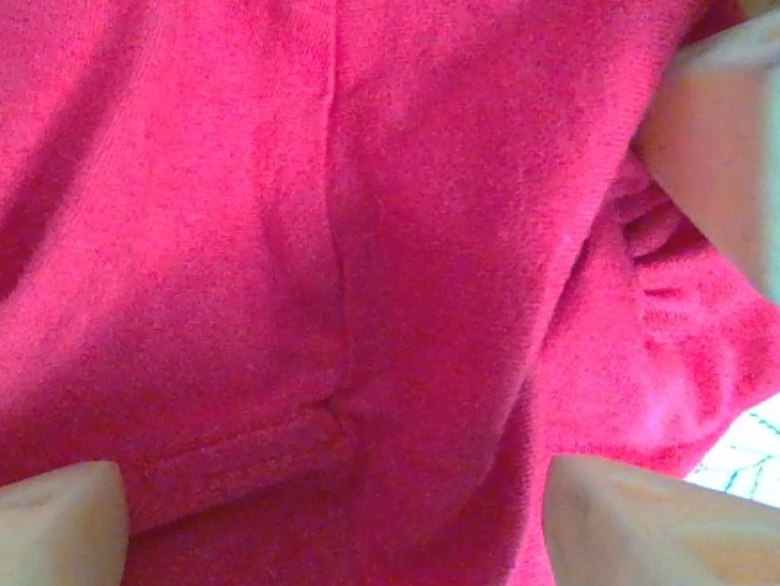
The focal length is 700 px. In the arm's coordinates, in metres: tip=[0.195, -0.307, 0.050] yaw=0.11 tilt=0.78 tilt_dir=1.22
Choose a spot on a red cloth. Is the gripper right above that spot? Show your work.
Red cloth: at (186, 152)
Where the gripper would land: (298, 480)
Offset right in the picture: about -0.020 m
Offset up in the picture: about 0.047 m
Picture right, in the arm's axes = (cos(yaw), sin(yaw)) = (cos(0.11), sin(0.11)) = (0.994, 0.110)
Picture up, in the arm's axes = (-sin(yaw), cos(yaw)) = (-0.110, 0.994)
Move = offset right * picture right + offset up * picture up = -0.020 * (0.994, 0.110) + 0.047 * (-0.110, 0.994) = (-0.025, 0.045) m
Target = tip + move = (0.195, -0.307) + (-0.025, 0.045) = (0.170, -0.262) m
Length of the move = sqrt((-0.025)^2 + 0.045^2) = 0.051 m
Lined up (within 0.02 m)? 0.051 >= 0.02, so no
